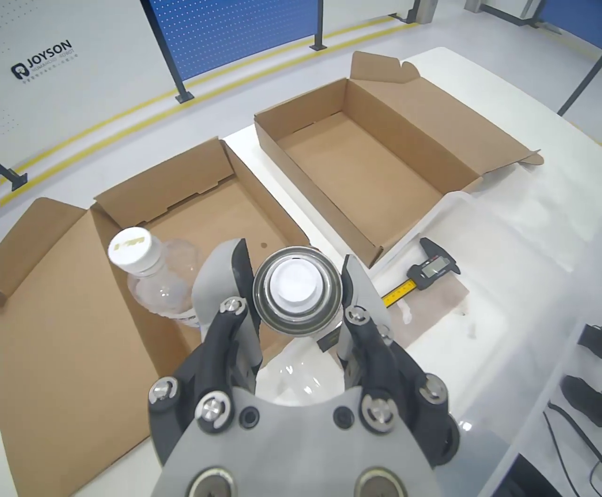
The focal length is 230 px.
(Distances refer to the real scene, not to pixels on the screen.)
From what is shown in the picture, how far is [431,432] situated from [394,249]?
0.658 feet

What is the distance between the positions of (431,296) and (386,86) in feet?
1.450

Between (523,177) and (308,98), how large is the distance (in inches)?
17.42

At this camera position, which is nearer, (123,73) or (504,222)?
(504,222)

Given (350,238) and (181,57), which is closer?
(350,238)

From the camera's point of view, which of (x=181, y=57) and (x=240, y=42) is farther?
(x=240, y=42)

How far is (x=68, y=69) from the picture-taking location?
1331 mm

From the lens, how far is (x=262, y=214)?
373 millimetres

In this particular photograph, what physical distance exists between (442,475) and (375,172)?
44.2 centimetres

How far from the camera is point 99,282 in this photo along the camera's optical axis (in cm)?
26.6

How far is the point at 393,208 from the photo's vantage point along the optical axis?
1.234ft

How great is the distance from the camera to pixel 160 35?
1507mm

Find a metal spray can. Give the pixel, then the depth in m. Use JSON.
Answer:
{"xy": [296, 293], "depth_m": 0.106}

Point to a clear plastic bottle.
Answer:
[140, 268]

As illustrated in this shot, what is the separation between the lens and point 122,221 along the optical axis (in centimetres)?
33.9

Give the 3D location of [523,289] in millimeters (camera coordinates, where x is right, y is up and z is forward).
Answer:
(340, -46, 316)

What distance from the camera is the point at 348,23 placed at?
2232 millimetres

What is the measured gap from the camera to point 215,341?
0.267 feet

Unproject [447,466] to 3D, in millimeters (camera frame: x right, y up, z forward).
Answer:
(171, -236, 232)
